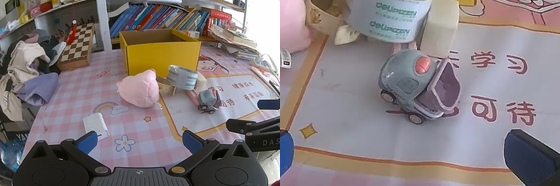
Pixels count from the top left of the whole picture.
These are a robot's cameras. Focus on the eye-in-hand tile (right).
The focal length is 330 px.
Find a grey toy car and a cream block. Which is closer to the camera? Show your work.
Grey toy car: at (416, 83), depth ≈ 24.5 cm
Cream block: at (443, 26), depth ≈ 30.8 cm
Depths: 24.5 < 30.8
Closer to the camera: grey toy car
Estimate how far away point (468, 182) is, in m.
0.228
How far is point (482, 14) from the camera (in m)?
0.393
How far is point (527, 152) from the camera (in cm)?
10.6
